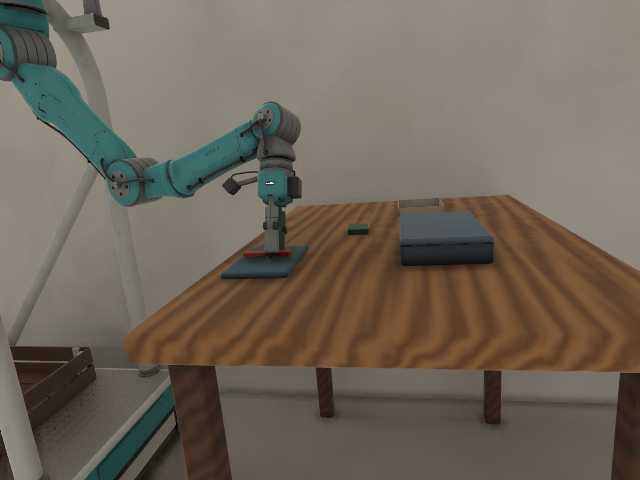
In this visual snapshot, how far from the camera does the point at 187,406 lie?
60.3 centimetres

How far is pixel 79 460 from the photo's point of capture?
1.129 m

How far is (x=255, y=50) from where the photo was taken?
1463 mm

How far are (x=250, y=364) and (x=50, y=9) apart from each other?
3.805 ft

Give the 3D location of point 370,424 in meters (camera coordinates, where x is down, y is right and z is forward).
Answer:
(0.655, 0.179, 1.541)

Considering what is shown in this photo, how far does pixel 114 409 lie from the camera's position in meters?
1.341

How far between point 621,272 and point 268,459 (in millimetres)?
1196

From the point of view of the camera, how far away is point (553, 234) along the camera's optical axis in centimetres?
85.7

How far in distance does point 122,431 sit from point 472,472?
102.9 centimetres

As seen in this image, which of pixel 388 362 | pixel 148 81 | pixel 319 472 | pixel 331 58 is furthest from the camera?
pixel 148 81

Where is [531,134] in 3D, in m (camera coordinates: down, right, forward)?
(-0.335, 0.672, 1.379)

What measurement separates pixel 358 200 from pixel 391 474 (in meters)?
0.877

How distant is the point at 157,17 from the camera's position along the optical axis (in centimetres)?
149.3

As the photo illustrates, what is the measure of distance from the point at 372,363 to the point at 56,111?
958 millimetres

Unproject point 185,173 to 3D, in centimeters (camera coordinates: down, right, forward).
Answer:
(-14.0, -28.3, 91.2)

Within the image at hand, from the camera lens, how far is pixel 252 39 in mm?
1456

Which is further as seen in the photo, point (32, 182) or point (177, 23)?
point (32, 182)

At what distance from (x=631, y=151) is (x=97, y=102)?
5.394ft

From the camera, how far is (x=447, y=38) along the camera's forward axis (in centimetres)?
135.4

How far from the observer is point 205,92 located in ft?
5.010

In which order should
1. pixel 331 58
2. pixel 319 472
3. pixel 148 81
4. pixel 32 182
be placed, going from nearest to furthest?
1. pixel 319 472
2. pixel 331 58
3. pixel 148 81
4. pixel 32 182

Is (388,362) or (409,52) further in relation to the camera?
(409,52)

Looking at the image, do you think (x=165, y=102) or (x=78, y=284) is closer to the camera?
(x=165, y=102)
